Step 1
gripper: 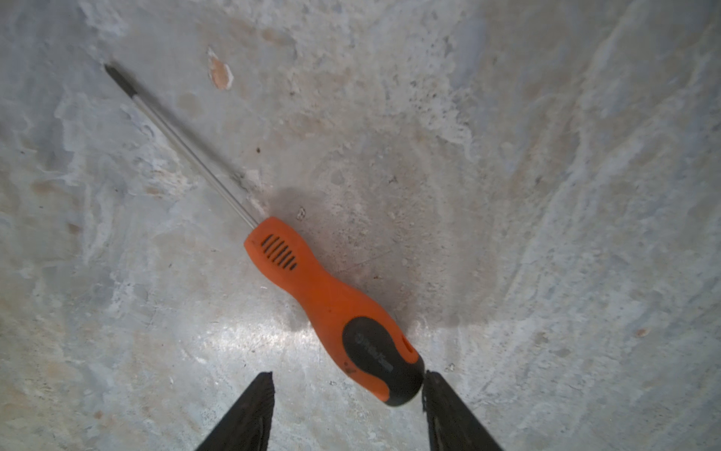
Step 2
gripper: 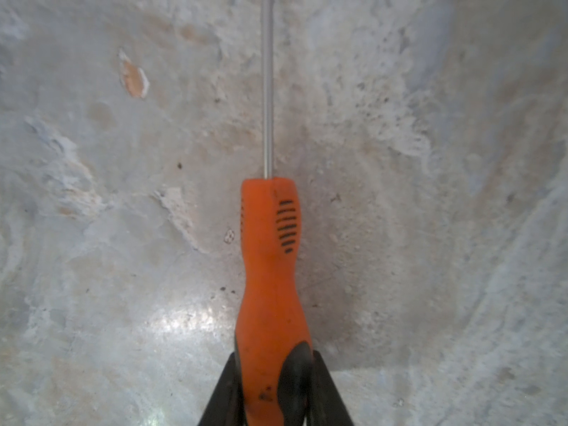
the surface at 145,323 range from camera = 9.5cm
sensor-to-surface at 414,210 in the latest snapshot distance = 8.3cm
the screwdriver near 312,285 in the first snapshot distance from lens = 9.7cm
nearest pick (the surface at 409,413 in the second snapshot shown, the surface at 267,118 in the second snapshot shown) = the surface at 267,118 in the second snapshot shown
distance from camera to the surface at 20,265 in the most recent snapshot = 9.2cm
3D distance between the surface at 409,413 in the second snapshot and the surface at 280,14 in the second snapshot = 14.8cm
